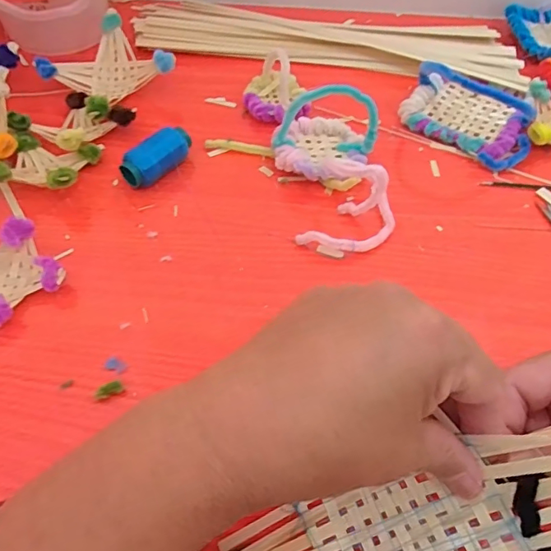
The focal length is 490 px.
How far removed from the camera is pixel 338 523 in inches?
8.75

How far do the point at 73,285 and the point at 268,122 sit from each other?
198 mm

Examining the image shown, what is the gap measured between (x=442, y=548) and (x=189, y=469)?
131 mm

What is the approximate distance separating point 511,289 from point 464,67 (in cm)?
23.2

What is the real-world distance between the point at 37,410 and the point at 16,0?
337 millimetres

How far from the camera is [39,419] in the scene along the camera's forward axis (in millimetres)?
256

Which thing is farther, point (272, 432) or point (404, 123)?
point (404, 123)

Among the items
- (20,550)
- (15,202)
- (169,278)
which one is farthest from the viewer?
(15,202)

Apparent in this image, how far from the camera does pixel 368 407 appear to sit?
154 millimetres

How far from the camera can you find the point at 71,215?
0.340 metres

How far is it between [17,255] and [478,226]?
0.309 meters

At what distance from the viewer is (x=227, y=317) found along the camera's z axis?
294 mm

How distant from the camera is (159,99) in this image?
1.356ft

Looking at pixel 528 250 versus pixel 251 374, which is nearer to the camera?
pixel 251 374

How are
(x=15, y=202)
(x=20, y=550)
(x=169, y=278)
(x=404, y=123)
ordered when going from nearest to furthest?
1. (x=20, y=550)
2. (x=169, y=278)
3. (x=15, y=202)
4. (x=404, y=123)

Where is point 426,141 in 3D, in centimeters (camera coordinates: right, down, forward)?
(12.1, -10.7, 39.0)

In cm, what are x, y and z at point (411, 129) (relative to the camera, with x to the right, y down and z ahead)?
(11.0, -11.8, 39.5)

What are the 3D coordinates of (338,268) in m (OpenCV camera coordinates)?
(0.041, -0.005, 0.316)

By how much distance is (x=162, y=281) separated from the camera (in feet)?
1.013

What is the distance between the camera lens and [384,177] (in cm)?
31.1

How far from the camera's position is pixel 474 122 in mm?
403

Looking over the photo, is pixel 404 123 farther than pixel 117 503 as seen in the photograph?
Yes

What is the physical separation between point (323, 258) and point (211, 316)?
0.274 feet
